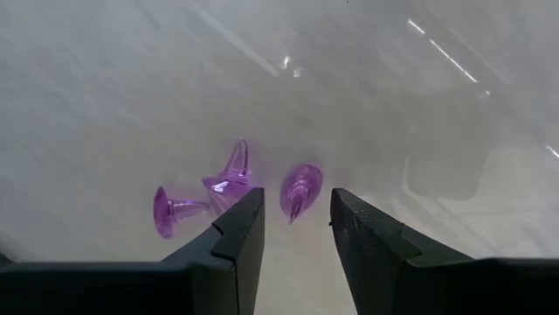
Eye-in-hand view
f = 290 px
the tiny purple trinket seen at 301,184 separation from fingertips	0.4 inches
